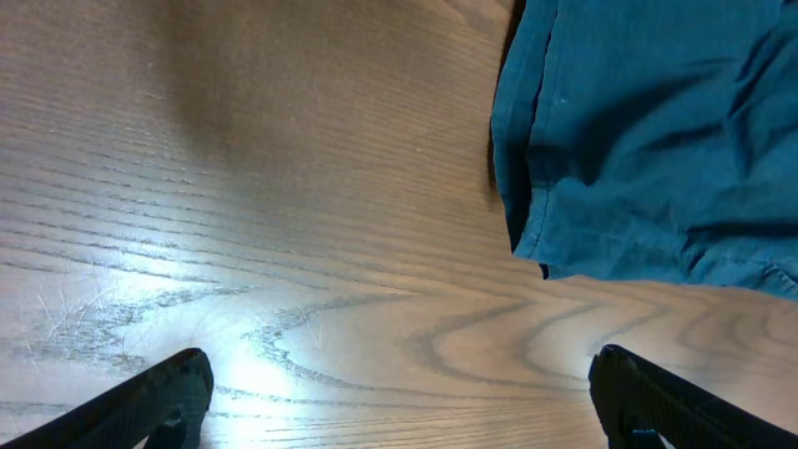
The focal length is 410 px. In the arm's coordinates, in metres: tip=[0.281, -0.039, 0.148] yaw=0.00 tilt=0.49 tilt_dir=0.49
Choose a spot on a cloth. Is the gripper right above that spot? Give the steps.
Cloth: pixel (644, 124)
Spot straight below the gripper: (282, 224)
Offset right in the image: about 0.279 m
Offset up in the image: about 0.061 m
Image right, in the arm's axes = (cos(yaw), sin(yaw)) = (cos(0.00), sin(0.00)) = (1.000, 0.000)
Image up, in the arm's axes = (-sin(yaw), cos(yaw)) = (0.000, 1.000)
Move = offset right * image right + offset up * image up = 0.279 * (1.000, 0.000) + 0.061 * (0.000, 1.000) = (0.279, 0.061) m
New position = tip + move = (0.281, -0.039) + (0.279, 0.061) = (0.560, 0.022) m
Distance to move = sqrt(0.279^2 + 0.061^2) = 0.286 m
Lined up (within 0.02 m)? 0.286 >= 0.02, so no
